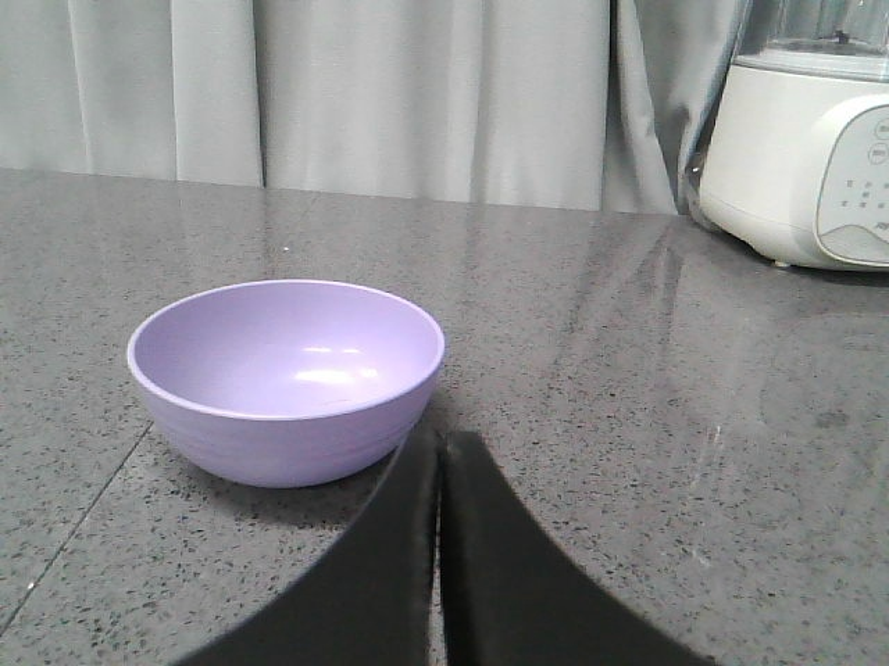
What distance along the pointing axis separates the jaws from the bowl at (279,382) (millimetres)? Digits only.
207
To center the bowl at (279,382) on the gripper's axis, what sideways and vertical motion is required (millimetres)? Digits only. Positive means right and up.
-79, -85
